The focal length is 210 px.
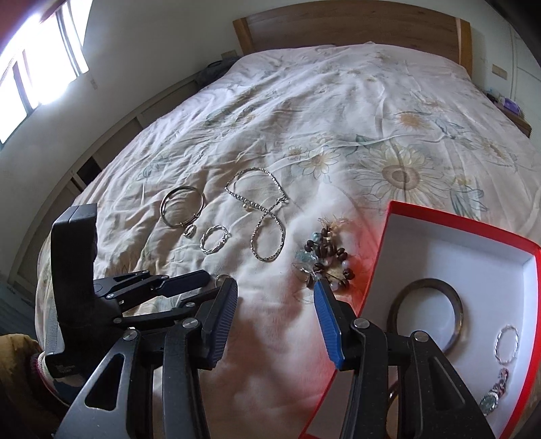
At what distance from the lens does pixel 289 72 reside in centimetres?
72.6

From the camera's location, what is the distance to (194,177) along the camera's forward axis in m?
0.299

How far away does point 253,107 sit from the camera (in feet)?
1.576

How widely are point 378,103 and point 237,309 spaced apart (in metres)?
0.486

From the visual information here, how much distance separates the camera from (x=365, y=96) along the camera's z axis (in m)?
0.401

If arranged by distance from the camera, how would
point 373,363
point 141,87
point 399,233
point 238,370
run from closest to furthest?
point 373,363, point 238,370, point 399,233, point 141,87

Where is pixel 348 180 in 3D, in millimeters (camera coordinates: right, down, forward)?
(85, -58, 227)

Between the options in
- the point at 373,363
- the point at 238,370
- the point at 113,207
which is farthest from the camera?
the point at 113,207

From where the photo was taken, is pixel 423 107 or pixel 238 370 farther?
pixel 423 107

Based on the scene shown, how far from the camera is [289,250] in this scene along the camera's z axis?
0.204m

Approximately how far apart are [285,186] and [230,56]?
1.968 m

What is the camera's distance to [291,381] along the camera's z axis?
0.136 meters

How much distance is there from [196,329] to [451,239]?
218 mm

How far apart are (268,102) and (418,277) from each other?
0.532 metres

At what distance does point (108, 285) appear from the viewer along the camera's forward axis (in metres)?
0.142

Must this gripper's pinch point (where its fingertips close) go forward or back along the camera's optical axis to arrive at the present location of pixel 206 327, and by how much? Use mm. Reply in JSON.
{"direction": "back", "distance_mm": 57}

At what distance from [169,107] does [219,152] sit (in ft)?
5.157

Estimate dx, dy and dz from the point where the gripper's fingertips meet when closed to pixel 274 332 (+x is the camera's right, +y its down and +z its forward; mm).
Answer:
(-2, 50, 33)

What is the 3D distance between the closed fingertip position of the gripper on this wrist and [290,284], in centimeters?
5.6

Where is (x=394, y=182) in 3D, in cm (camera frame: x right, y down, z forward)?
(14.2, -5.7, 21.7)

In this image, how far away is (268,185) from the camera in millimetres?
269

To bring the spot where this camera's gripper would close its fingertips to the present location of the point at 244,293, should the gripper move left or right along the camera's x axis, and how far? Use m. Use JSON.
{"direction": "left", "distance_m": 0.031}

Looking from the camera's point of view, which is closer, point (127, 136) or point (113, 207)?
point (113, 207)

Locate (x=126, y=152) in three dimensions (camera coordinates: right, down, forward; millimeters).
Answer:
(-581, -302, 618)

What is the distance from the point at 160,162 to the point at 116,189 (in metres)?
0.155

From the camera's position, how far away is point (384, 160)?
0.244 meters
